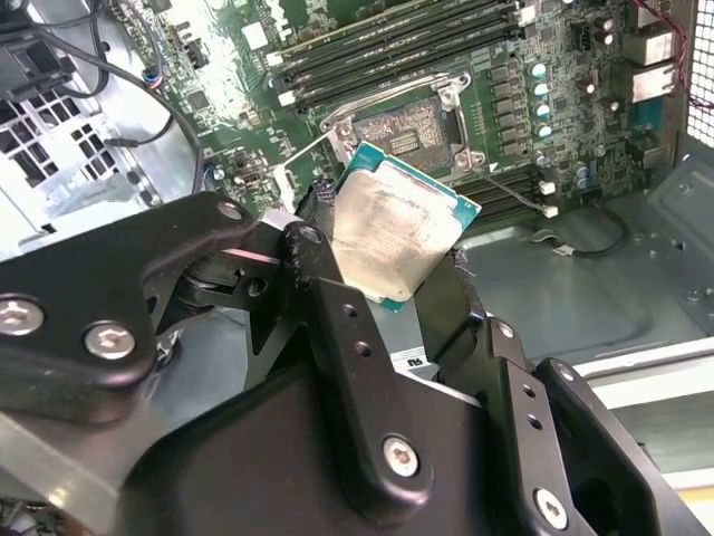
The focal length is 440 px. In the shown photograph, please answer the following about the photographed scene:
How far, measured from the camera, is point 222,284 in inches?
4.08

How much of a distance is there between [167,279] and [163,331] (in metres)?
0.01

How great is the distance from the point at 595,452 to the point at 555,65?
258 millimetres

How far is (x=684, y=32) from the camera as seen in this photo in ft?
0.78

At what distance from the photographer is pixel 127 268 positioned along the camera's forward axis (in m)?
0.07

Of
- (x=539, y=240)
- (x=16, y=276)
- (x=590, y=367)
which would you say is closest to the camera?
(x=16, y=276)

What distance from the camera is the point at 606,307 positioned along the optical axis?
258mm

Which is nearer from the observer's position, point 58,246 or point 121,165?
point 58,246

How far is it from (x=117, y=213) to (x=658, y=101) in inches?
13.19

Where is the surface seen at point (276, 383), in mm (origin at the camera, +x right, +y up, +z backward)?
(-13, -19, -73)

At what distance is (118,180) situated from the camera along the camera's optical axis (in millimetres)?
267

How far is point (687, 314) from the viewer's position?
0.769 feet

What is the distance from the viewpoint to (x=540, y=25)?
0.26 metres

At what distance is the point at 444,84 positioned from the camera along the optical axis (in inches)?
11.13

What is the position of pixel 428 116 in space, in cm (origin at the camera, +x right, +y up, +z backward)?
(4.9, 9.9, -29.3)

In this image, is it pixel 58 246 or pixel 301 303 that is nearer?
pixel 58 246

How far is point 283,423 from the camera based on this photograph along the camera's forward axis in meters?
0.07

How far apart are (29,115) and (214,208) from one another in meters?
0.24

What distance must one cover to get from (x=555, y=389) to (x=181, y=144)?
30.5cm

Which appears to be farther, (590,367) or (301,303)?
(590,367)

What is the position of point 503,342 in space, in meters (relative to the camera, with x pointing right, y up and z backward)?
(0.038, -0.020, -0.114)

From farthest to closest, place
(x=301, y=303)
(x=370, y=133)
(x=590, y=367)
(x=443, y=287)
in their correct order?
(x=370, y=133), (x=590, y=367), (x=443, y=287), (x=301, y=303)

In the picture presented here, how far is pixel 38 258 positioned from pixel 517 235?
0.33 m
